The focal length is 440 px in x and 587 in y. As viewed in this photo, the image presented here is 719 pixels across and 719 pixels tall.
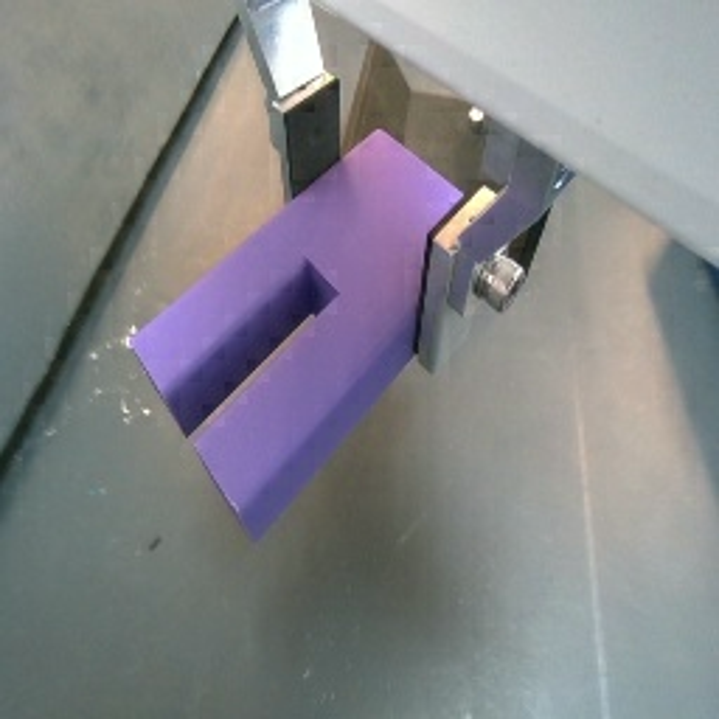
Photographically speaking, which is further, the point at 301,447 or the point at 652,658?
the point at 652,658

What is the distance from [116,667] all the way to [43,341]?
0.388 ft

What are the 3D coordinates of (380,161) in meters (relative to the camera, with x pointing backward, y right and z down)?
(-0.166, 0.011, -0.056)

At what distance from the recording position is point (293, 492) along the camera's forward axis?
0.130 m

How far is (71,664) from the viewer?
0.519 feet

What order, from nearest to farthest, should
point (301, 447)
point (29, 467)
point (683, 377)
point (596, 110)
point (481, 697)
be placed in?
1. point (596, 110)
2. point (301, 447)
3. point (481, 697)
4. point (29, 467)
5. point (683, 377)

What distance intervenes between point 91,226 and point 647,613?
29.1 cm

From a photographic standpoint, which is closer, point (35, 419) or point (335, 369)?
point (335, 369)

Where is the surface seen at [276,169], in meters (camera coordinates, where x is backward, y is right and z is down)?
(-0.280, -0.048, -0.091)

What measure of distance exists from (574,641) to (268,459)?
0.129m

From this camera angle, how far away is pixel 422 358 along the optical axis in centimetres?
14.9

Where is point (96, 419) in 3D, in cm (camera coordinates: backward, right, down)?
(-20.2, -11.8, 2.1)

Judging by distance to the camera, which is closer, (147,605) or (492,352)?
(147,605)

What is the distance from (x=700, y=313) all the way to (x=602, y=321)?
5.5 cm

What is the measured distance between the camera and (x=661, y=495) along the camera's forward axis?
188 millimetres

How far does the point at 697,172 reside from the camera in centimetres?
5.4

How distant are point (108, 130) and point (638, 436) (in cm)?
30.5

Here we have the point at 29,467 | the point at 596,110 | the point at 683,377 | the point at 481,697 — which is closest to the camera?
the point at 596,110

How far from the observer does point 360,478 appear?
191 mm

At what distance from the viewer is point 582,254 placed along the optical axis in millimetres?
251

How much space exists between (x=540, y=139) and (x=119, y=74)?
281 mm

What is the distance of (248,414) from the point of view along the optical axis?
12.5cm

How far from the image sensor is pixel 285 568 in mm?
174
